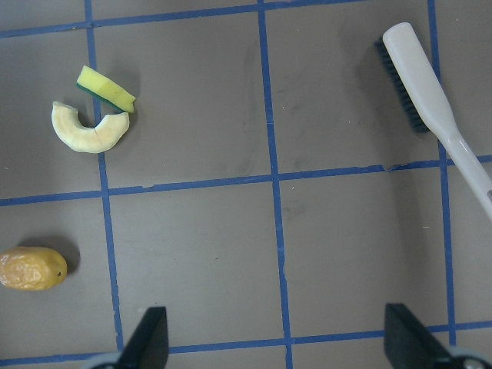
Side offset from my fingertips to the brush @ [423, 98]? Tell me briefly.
20.5 centimetres right, approximately.
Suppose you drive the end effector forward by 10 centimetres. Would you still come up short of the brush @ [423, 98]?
yes
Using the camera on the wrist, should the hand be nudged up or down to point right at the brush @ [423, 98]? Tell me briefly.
Up, in its own frame.
